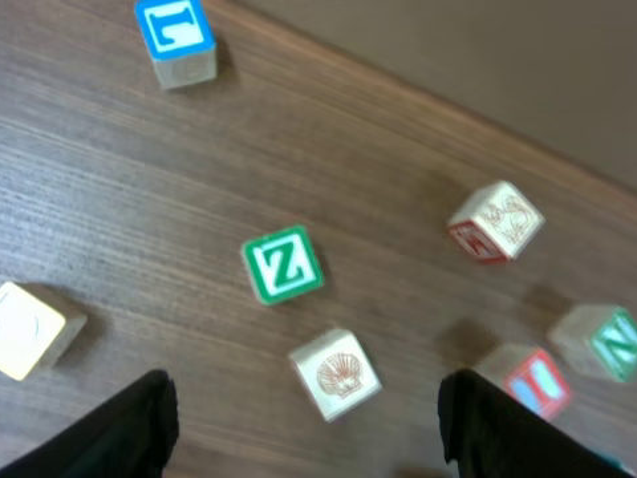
How far does the camera sit from point (616, 424), in centimeters? Return JSON.

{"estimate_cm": 25.7}

Less than 30 cm from the camera: is that where point (157, 252) is? Return JSON.

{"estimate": true}

What's the distance to point (169, 292) from the camera position, in centimeters? Return JSON.

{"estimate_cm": 21.8}

